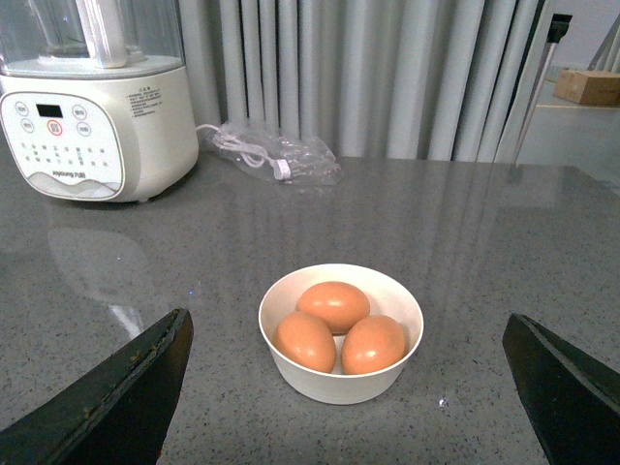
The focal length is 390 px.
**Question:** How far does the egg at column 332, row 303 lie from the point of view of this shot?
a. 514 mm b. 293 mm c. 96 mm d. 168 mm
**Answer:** b

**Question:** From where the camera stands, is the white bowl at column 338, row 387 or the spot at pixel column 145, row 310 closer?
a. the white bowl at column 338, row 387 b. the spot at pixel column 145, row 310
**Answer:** a

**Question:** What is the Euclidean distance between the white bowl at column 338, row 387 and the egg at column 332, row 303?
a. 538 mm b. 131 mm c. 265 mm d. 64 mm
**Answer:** d

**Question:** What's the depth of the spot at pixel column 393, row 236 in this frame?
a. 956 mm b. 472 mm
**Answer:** b

